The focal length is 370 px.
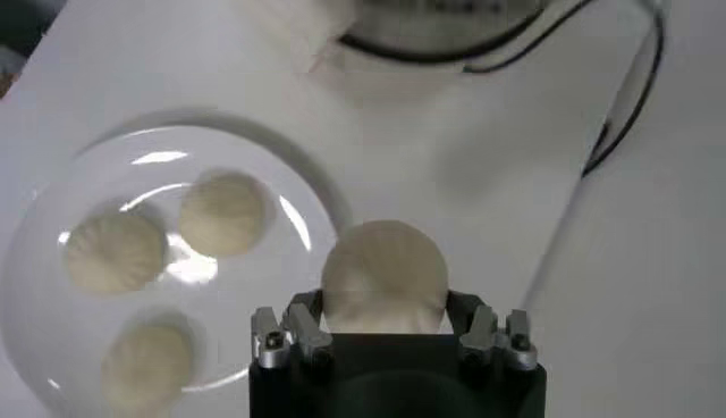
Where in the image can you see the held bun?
(383, 276)

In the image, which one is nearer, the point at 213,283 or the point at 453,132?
the point at 213,283

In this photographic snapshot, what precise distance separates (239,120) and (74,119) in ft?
0.53

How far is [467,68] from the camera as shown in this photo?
454mm

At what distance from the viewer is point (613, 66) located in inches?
19.53

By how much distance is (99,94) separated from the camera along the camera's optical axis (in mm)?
376

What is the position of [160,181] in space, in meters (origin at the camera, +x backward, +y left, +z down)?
(-0.378, 0.212, -0.030)

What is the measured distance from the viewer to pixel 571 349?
18.27 inches

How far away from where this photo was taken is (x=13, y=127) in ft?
1.19

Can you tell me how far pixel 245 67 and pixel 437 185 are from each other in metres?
0.26

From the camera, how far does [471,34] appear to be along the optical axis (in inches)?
11.56

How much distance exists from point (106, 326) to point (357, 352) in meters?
0.35

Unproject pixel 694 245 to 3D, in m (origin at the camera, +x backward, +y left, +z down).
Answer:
(-0.502, -0.447, 0.048)

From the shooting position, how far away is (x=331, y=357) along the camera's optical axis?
0.15 m

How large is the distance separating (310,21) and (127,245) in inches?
10.52

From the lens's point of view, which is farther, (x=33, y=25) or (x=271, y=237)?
(x=33, y=25)

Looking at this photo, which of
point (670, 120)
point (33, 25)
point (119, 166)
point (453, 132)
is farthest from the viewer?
point (33, 25)

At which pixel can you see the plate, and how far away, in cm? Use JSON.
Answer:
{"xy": [288, 198], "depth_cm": 39.4}

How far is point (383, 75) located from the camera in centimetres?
43.2
